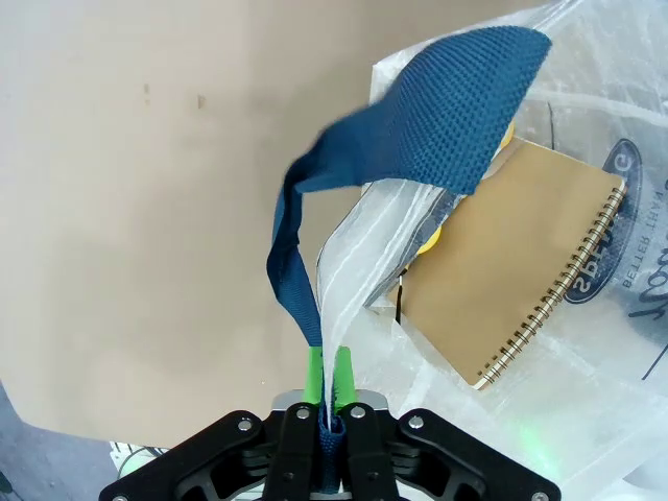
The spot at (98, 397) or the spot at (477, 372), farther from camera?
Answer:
the spot at (98, 397)
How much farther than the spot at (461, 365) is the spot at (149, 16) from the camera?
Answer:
~3.3 in
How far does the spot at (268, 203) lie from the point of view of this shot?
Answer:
~13.9 in
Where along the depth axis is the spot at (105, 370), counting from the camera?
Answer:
~14.9 in
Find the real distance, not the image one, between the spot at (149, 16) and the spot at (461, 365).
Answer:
~15.9 in
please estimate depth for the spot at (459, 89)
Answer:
~3.4 in
